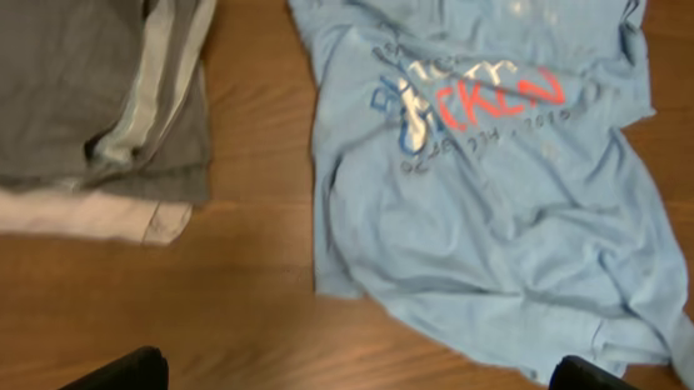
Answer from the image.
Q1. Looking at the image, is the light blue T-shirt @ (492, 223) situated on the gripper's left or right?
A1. Looks like right.

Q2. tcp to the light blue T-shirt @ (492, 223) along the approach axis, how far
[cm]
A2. Around 35.8 cm forward.

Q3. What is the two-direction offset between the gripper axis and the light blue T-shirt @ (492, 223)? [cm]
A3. Go 15.3 cm right and 13.4 cm down.

